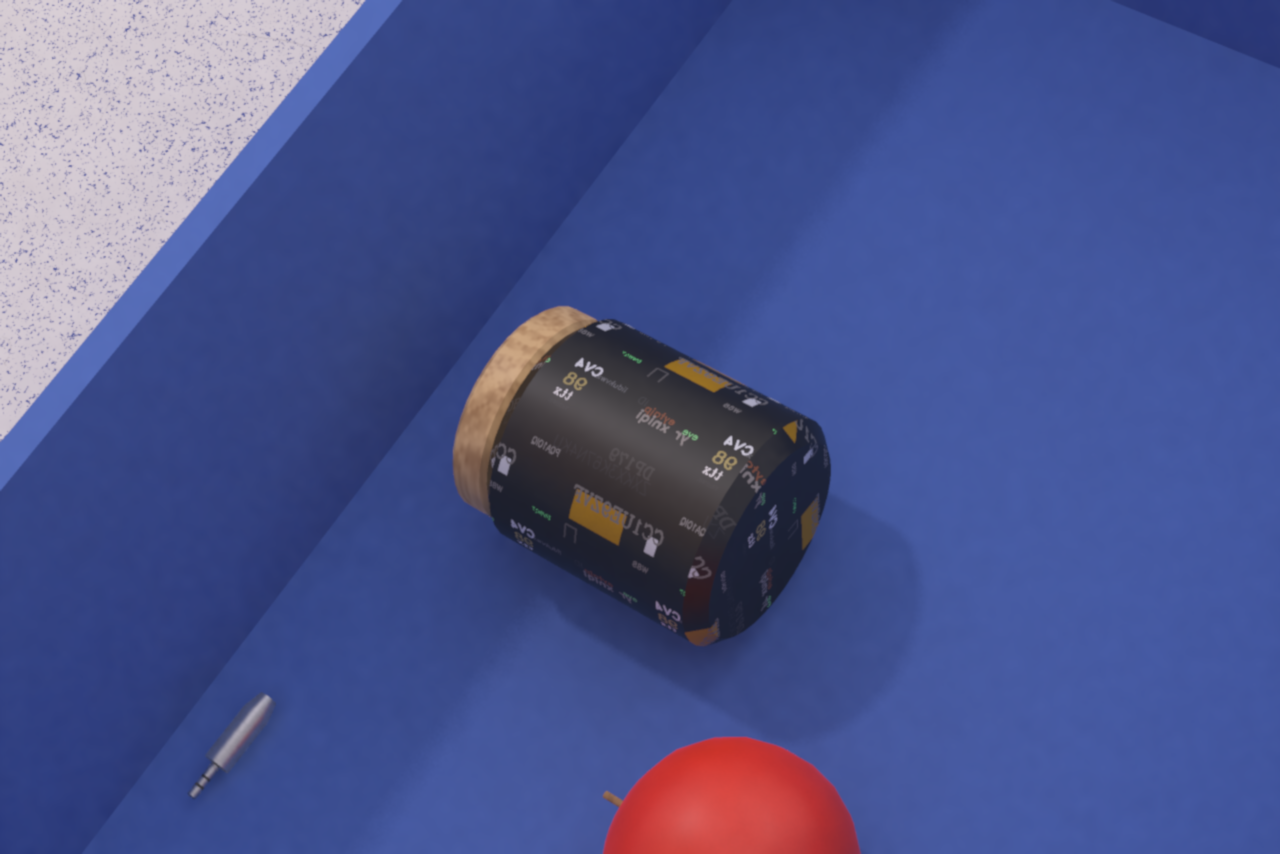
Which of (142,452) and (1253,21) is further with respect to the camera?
(1253,21)

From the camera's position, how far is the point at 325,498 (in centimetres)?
85.3

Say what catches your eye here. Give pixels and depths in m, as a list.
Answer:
- plug [235, 739]: 0.821 m

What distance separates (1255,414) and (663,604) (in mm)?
218

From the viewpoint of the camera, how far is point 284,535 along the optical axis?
841 mm

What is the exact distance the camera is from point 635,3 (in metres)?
0.881

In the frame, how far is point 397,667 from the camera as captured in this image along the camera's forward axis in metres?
0.833

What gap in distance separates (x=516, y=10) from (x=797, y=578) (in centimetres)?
21.7

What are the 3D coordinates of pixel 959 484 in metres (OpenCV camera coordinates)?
(0.111, 0.020, 0.826)

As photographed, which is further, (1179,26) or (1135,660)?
(1179,26)

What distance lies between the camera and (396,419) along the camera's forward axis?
2.855ft

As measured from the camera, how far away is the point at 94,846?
823 mm

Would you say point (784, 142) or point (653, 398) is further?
point (784, 142)

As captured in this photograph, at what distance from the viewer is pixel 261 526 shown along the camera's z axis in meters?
0.826

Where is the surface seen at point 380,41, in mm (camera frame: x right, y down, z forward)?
(-82, -122, 757)

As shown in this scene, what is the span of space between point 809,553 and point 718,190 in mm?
157

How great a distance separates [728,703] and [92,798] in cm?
21.9

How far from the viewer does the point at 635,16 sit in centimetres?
88.5
